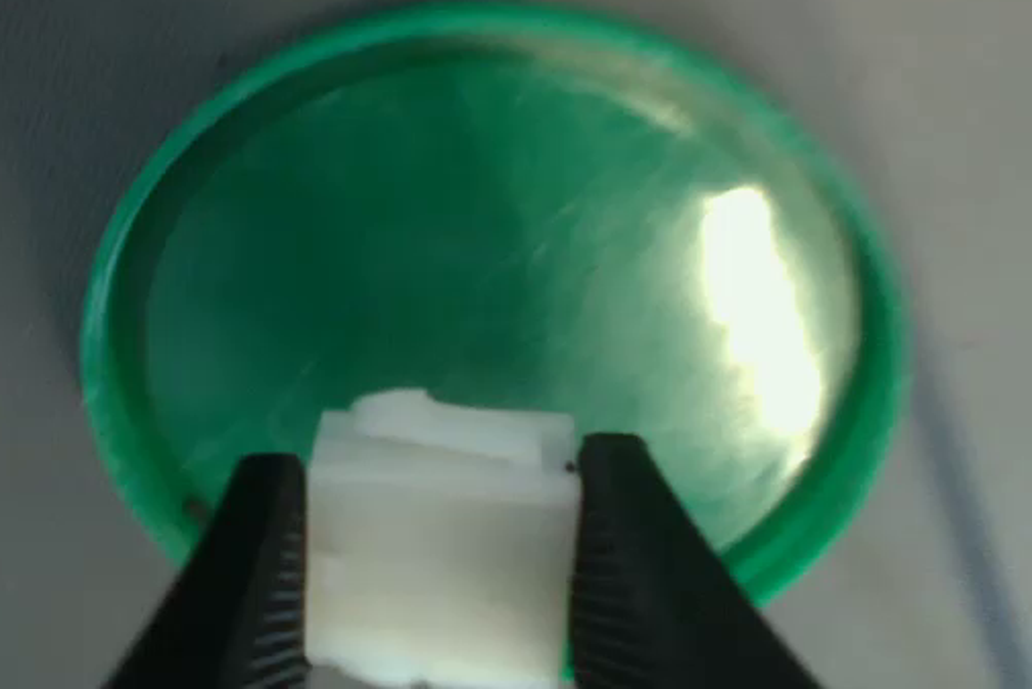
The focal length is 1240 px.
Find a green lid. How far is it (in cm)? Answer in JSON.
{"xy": [511, 207], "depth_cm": 13.8}
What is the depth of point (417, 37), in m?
0.130
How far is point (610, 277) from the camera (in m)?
0.140
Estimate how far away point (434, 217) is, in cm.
14.0
